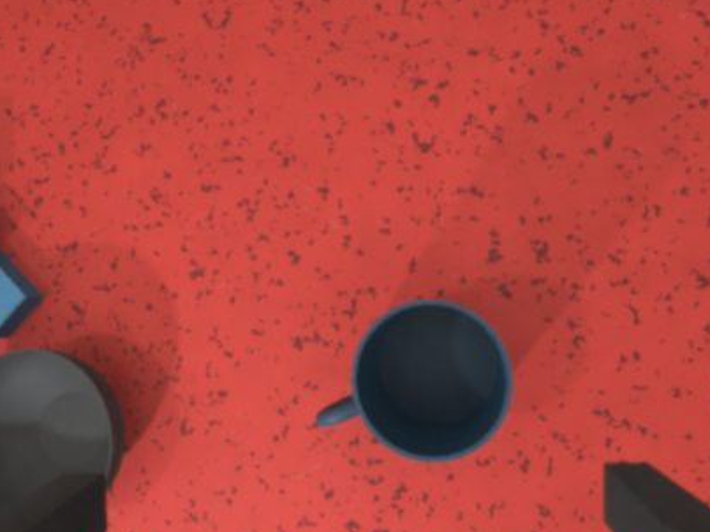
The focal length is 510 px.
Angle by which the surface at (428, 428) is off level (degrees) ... 88 degrees
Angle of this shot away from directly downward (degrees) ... 13 degrees
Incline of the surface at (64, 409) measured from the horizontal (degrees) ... 0 degrees
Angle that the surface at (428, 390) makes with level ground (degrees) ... 0 degrees
